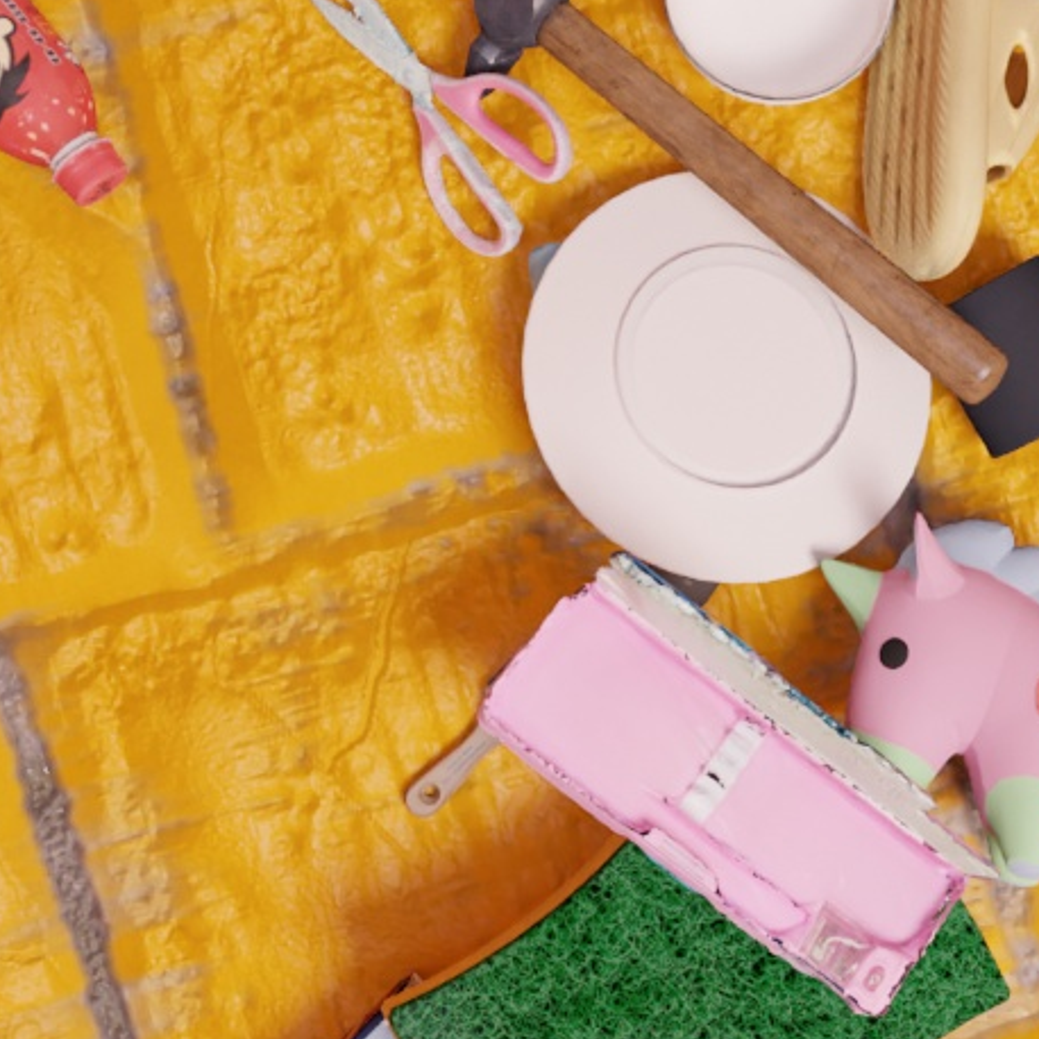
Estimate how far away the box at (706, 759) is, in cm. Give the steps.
Opposite edges: (538, 630), (937, 934)
True size: about 22.1 cm
Size in the image = sqrt((937 - 538)^2 + (934 - 630)^2) = 502 px
Focal length: about 2080 px
Distance = focal length * true size / size in the image = 2080 * 22.1 / 502 = 91.6 cm
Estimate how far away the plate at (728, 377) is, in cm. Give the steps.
Opposite edges: (539, 265), (866, 535)
True size: about 20.8 cm
Size in the image = sqrt((866 - 539)^2 + (535 - 265)^2) = 424 px
Distance = focal length * true size / size in the image = 2080 * 20.8 / 424 = 102.0 cm
